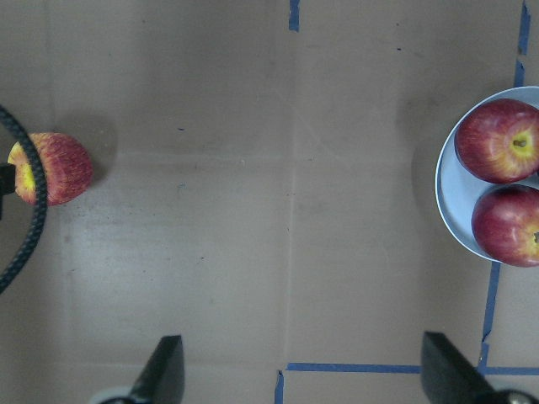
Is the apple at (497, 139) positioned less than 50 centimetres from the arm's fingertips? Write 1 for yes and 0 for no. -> 1
